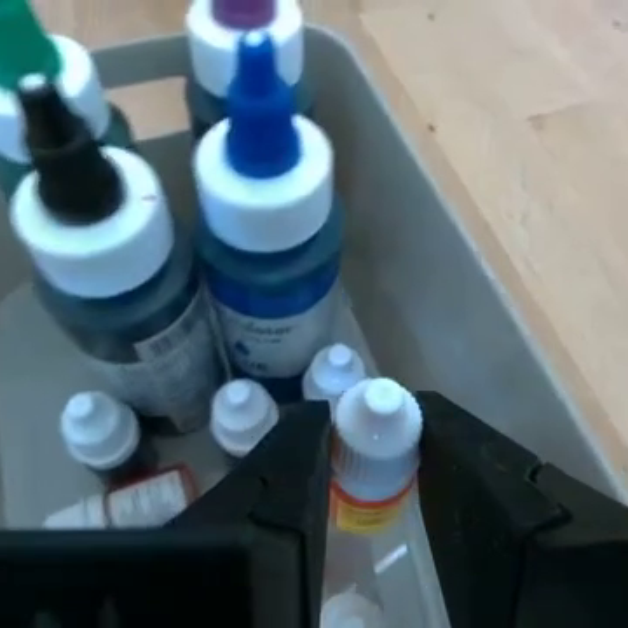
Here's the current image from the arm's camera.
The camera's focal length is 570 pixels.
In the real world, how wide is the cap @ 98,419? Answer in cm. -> Approximately 2.1 cm
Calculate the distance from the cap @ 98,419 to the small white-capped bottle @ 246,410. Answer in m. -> Approximately 0.036 m
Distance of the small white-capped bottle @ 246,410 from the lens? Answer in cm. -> Approximately 13.9 cm
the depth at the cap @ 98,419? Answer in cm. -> Approximately 13.7 cm
